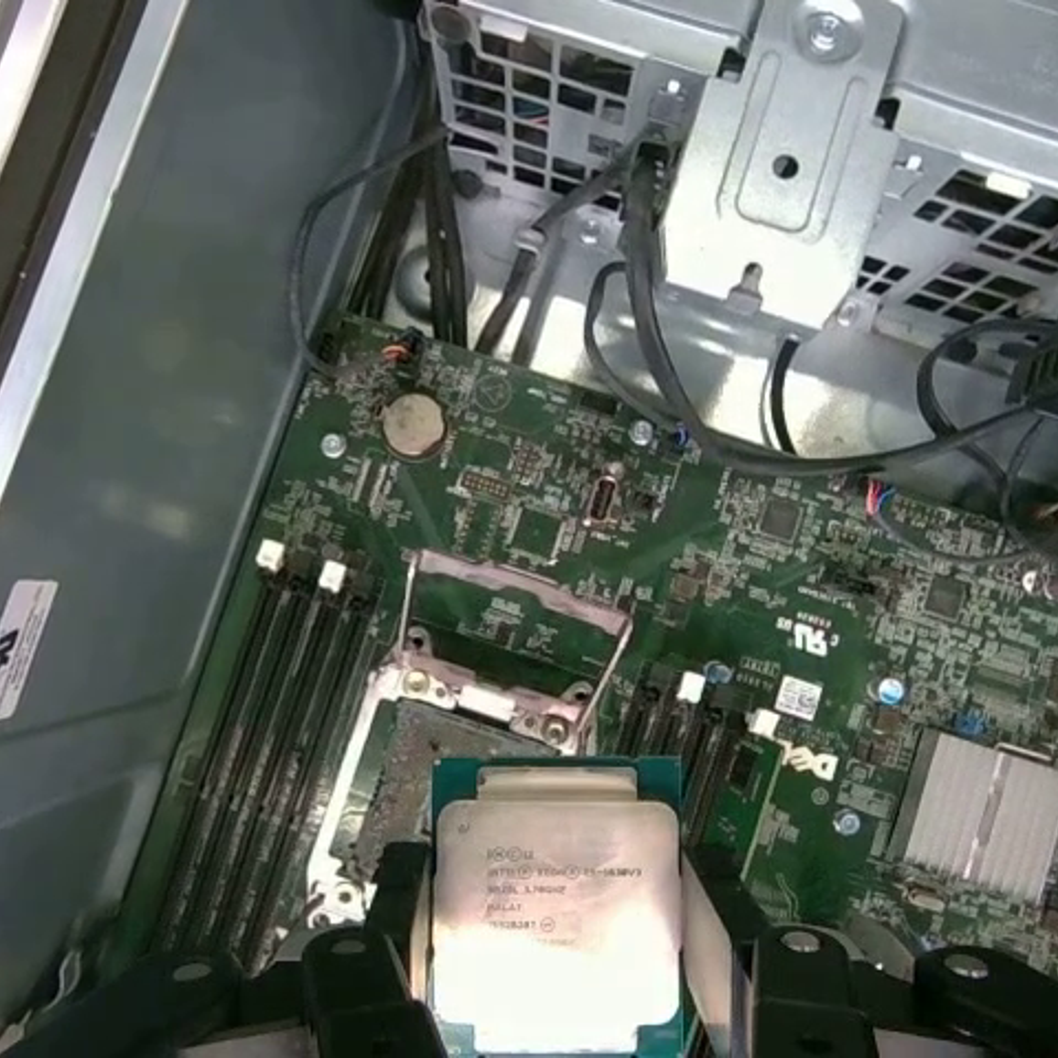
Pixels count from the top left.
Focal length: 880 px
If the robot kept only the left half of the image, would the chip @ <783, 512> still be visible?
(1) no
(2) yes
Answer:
(1)
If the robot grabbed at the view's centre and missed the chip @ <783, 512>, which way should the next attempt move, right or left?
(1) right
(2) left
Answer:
(1)
